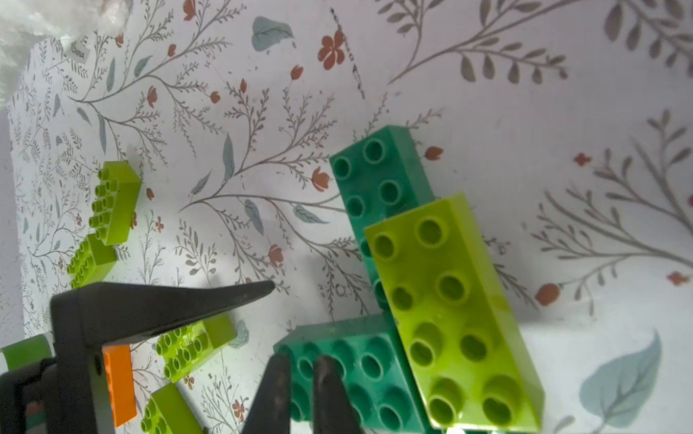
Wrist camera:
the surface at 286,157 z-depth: 0.188 m
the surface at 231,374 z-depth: 0.238 m
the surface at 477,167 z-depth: 0.140 m
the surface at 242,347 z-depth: 0.228 m
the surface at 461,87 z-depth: 0.138 m
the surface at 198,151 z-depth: 0.228 m
